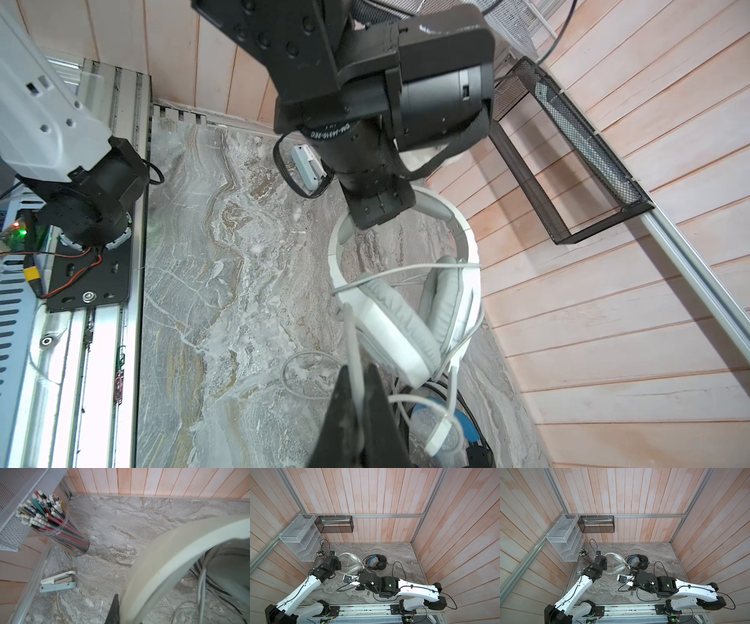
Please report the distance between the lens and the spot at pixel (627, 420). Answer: Estimated at 509 millimetres.
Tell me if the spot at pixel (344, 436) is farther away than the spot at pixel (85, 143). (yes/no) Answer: No.
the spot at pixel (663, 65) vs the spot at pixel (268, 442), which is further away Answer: The spot at pixel (663, 65), it's more distant.
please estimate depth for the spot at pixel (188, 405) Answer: Roughly 319 millimetres from the viewpoint.
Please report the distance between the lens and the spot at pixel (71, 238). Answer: Looks like 310 millimetres.
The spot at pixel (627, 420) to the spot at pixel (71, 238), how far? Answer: About 946 millimetres, straight-line.
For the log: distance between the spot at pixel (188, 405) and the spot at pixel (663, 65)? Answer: approx 916 millimetres
